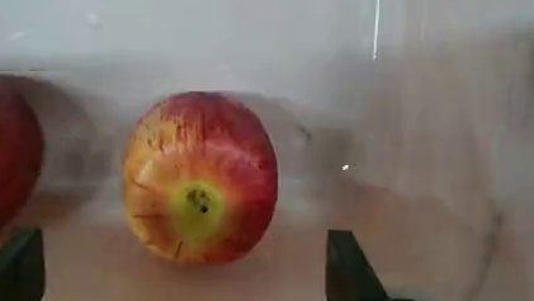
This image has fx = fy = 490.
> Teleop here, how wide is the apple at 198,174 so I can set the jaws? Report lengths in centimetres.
Approximately 6.1 centimetres
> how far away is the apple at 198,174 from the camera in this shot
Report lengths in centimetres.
Approximately 18.3 centimetres
